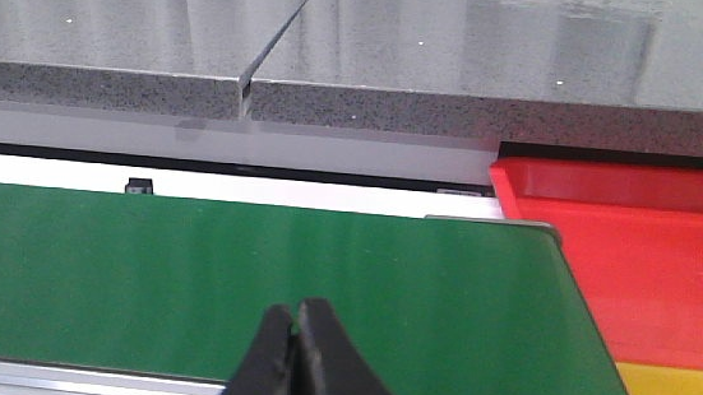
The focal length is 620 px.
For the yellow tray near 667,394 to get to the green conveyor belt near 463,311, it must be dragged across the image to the left.
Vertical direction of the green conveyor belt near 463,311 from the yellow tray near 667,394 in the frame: up
